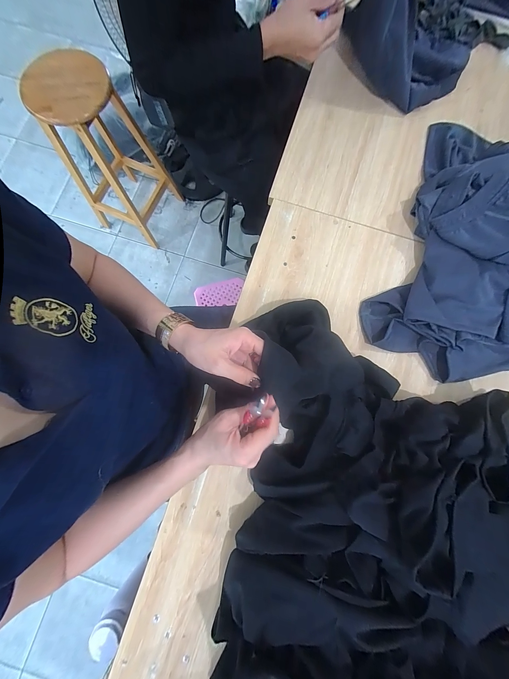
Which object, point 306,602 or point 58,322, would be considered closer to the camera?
point 58,322

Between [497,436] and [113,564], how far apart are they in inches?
58.32

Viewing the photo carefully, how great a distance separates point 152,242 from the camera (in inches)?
52.13

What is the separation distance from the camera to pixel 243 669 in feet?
1.067

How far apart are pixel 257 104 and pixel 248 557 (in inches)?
39.35

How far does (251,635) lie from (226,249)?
1.253 meters

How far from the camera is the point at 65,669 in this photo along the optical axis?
1.017m

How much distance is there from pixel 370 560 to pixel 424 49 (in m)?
1.043

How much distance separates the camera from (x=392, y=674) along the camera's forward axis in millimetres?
339

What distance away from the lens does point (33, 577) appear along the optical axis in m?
0.255

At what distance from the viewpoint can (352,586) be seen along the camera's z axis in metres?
0.354

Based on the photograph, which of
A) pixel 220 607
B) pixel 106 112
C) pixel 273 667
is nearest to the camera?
pixel 273 667

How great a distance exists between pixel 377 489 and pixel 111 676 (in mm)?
547

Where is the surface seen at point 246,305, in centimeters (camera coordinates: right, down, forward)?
(-1.8, -7.2, 53.4)

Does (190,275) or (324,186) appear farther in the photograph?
(190,275)

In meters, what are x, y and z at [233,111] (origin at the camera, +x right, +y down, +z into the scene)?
(-0.054, -0.574, 0.622)

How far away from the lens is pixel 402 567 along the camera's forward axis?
341 millimetres

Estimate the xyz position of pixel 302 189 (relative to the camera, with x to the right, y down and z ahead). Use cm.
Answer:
(11.1, -35.0, 57.7)

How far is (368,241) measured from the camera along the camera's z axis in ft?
1.826

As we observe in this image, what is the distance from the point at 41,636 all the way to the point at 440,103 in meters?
2.289

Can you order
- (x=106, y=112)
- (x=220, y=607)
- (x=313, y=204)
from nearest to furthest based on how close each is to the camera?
(x=220, y=607) → (x=313, y=204) → (x=106, y=112)

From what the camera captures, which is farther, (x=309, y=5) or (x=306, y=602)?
(x=309, y=5)

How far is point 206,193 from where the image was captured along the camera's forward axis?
1.385 meters
